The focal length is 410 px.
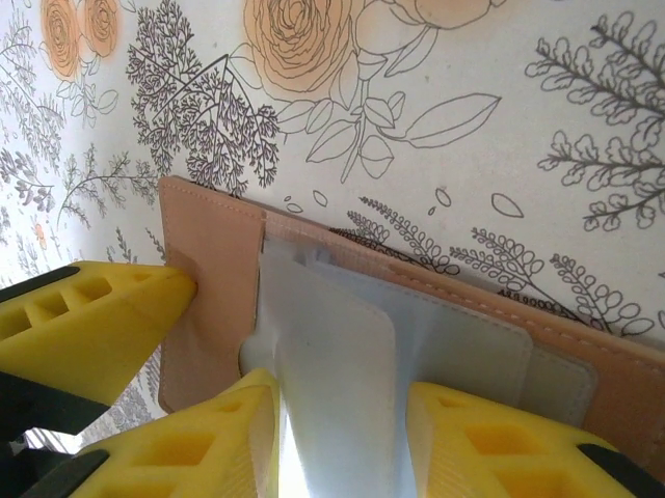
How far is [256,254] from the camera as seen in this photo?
12.7 cm

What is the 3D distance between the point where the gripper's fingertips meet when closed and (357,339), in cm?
1.8

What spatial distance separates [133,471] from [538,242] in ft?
0.258

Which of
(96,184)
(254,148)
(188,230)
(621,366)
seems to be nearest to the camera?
(621,366)

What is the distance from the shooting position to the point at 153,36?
0.457 ft

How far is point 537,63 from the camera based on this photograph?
0.232 ft

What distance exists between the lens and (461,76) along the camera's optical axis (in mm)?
79

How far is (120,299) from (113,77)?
93mm

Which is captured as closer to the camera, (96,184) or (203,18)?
(203,18)

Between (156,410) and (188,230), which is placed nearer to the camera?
(188,230)

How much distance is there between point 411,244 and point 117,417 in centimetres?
24.6

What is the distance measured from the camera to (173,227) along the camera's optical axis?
0.155m

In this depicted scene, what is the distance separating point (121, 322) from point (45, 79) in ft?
0.493

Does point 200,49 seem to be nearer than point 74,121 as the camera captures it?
Yes

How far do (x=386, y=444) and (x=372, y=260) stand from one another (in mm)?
50

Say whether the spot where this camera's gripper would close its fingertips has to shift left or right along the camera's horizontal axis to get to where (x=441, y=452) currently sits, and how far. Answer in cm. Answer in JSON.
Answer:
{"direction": "right", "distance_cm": 1.7}

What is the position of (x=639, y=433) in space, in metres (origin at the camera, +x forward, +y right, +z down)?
(0.072, 0.054, 0.033)

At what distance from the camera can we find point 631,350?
0.070m

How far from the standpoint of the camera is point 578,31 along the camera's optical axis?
0.066m

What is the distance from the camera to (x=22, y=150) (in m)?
0.251

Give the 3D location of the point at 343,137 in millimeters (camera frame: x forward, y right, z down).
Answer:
(100, 2, -27)

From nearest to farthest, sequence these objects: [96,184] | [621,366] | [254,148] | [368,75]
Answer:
[621,366] → [368,75] → [254,148] → [96,184]

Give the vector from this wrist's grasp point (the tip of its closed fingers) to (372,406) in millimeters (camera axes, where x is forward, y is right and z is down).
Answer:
(15, 9, 6)

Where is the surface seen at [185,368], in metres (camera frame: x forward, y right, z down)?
(0.176, -0.065, 0.052)

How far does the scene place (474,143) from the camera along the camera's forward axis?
0.081 meters

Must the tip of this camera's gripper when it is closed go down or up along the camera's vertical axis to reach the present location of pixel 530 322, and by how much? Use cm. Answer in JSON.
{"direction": "up", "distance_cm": 2.1}

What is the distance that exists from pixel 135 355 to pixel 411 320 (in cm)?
10.9
